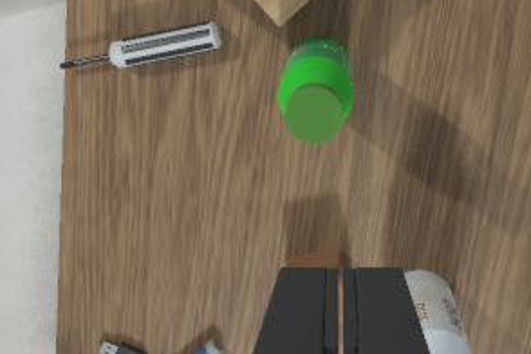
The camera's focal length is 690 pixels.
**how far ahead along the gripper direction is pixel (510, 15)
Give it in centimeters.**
39.1

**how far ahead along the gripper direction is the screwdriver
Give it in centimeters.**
36.9

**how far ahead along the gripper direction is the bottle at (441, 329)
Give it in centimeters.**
30.5

